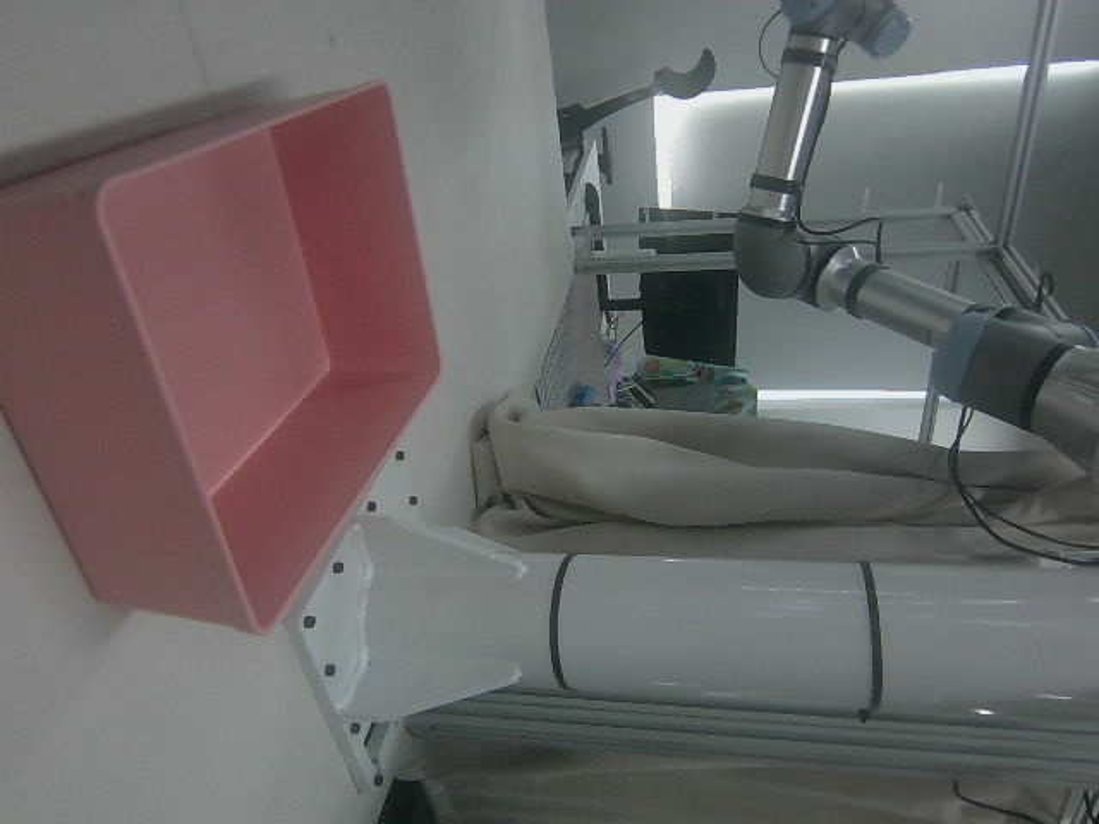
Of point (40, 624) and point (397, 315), point (40, 624) is lower.
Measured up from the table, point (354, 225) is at 0.053 m.
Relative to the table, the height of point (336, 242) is 0.035 m.
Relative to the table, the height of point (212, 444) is 0.000 m.
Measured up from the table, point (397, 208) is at 0.092 m.
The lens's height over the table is 0.337 m.
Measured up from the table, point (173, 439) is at 0.097 m.
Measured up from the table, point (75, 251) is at 0.084 m.
